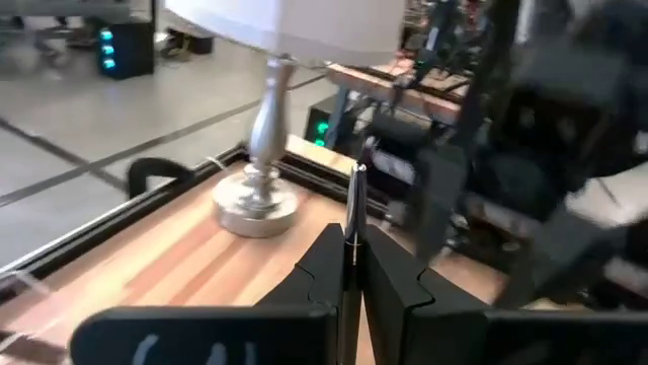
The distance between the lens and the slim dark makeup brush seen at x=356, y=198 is 0.1 metres.
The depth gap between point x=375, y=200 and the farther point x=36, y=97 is 1.7 metres.
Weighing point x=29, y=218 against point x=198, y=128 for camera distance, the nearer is point x=29, y=218.
